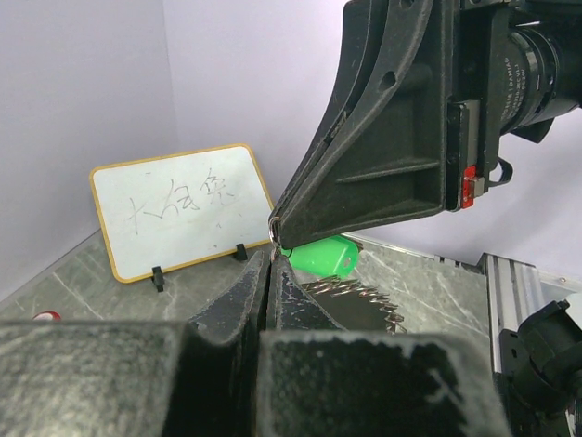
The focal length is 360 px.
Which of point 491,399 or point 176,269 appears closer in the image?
point 491,399

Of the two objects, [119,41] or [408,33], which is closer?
[408,33]

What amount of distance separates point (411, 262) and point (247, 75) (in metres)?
0.481

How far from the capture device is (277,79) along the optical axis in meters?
0.692

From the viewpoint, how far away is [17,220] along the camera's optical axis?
22.31 inches

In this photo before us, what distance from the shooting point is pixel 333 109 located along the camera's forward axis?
174 mm

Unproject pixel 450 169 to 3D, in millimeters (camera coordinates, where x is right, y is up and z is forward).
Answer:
(73, 22, 166)

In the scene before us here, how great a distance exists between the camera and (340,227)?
0.166 metres

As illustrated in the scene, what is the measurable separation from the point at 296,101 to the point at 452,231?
1.317ft

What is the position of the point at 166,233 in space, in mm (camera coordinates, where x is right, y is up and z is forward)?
(-214, -26, 622)

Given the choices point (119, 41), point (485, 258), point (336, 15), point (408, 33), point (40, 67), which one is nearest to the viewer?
point (408, 33)

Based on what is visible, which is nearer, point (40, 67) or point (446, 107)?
point (446, 107)

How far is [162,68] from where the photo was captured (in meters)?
0.749

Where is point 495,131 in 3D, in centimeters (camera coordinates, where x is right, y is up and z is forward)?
(9.2, 3.9, 16.4)

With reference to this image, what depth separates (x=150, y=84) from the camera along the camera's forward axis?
2.410ft

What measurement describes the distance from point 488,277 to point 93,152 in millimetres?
767

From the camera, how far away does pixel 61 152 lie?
60.4 cm

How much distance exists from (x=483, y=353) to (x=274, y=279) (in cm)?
54.3

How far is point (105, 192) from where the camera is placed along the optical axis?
61.1cm

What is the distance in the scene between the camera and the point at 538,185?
2.036 feet

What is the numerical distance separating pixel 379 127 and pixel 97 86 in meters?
0.626

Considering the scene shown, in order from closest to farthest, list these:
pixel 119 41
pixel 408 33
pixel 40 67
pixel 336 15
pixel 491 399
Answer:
1. pixel 491 399
2. pixel 408 33
3. pixel 40 67
4. pixel 336 15
5. pixel 119 41

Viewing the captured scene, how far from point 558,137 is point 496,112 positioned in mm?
534
